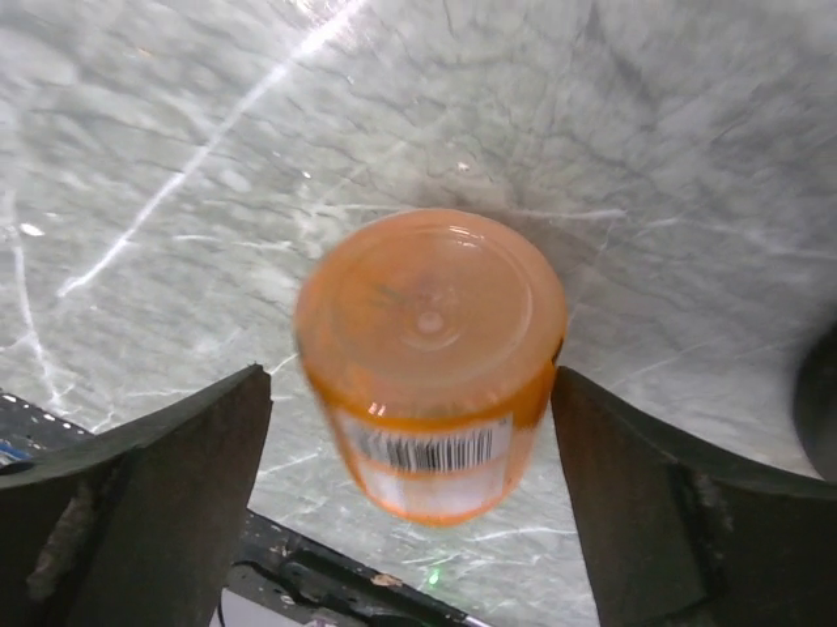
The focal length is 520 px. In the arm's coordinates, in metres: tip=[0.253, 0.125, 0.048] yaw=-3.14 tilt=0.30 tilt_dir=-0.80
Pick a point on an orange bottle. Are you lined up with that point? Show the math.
Orange bottle: pixel (432, 319)
Where the gripper would land: (409, 374)
Error right in the image ≈ 0.009 m
Error up in the image ≈ 0.034 m
Image right, in the arm's axes = (cos(yaw), sin(yaw)) = (cos(-3.14), sin(-3.14)) = (-1.000, -0.002)
Image up, in the arm's axes = (-sin(yaw), cos(yaw)) = (0.002, -1.000)
Move = error right × image right + error up × image up = 0.009 × (-1.000, -0.002) + 0.034 × (0.002, -1.000) = (-0.009, -0.034) m
Target = tip + move = (0.253, 0.125) + (-0.009, -0.034) = (0.244, 0.091) m
Distance to move = √((-0.009)² + (-0.034)²) = 0.035 m
Lined up (within 0.02 m)? 0.035 ≥ 0.02, so no
